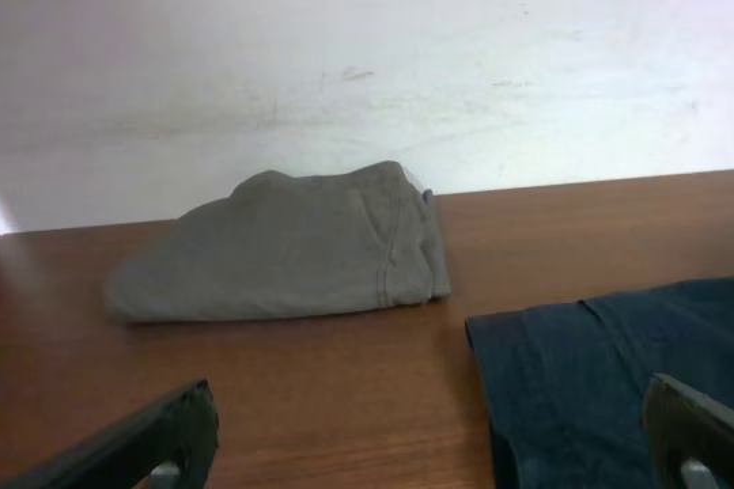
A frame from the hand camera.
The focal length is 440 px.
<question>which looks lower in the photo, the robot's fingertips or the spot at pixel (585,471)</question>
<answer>The spot at pixel (585,471)</answer>
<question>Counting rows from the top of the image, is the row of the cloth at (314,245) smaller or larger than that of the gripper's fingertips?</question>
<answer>Smaller</answer>
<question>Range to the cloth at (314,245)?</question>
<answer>46.2 cm</answer>
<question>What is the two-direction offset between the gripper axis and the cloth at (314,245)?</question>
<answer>Left 12.3 cm / down 13.0 cm</answer>
